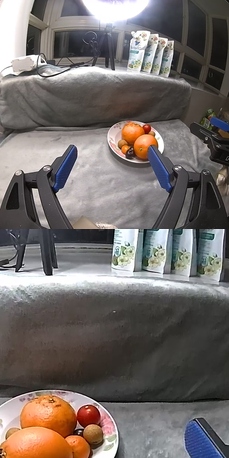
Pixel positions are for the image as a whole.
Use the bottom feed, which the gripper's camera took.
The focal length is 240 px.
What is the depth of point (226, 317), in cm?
31.2
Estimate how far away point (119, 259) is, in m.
0.47
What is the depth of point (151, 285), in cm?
31.9
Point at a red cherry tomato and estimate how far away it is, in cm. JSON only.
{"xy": [88, 415], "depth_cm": 30.3}
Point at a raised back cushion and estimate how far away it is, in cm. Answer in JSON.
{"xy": [62, 329], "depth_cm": 33.6}
